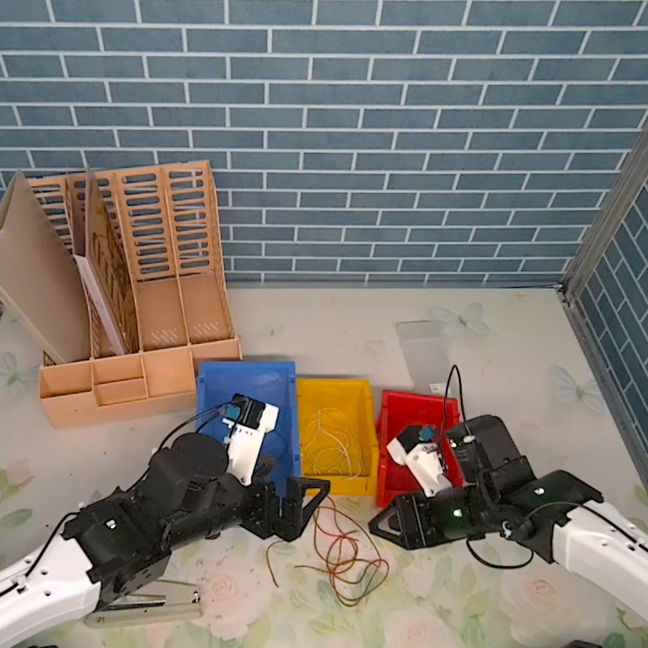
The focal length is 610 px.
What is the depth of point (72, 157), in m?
1.05
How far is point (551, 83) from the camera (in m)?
0.95
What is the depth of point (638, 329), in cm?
107.3
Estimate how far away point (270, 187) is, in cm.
109.5
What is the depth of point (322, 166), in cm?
105.6
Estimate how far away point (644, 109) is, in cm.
99.0
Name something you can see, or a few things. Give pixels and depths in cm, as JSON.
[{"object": "beige folder board", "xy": [25, 253], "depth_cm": 99.0}, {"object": "peach desk file organizer", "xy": [162, 227], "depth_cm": 111.6}]
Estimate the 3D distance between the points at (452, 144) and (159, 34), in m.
0.50
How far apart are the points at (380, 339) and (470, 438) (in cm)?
49.1
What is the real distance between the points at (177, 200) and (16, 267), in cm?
30.1
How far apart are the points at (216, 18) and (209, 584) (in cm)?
80.6
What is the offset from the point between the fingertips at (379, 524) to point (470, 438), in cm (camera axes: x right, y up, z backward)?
7.1, 13.8, 14.5
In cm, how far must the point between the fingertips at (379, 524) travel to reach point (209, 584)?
25.6
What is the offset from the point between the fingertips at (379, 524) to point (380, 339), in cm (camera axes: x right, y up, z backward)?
6.7, 24.8, -33.4
